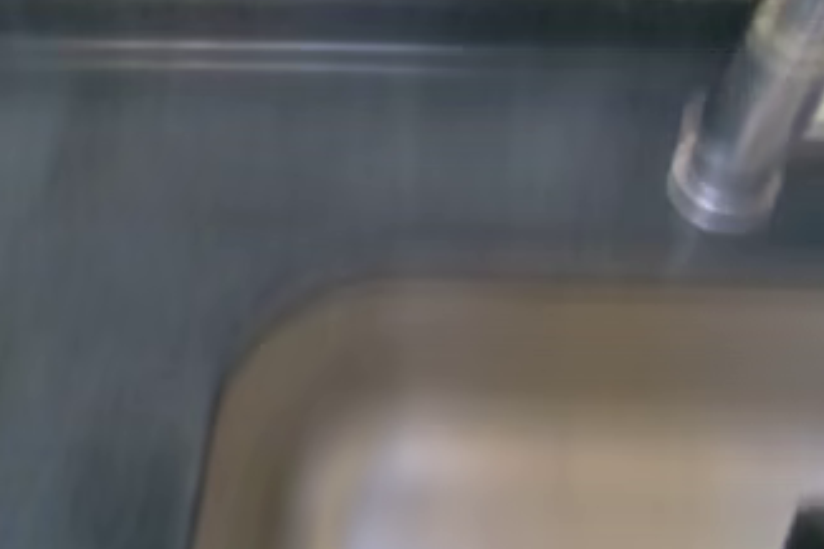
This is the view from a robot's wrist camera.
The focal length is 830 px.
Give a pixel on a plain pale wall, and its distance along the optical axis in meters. Not in view
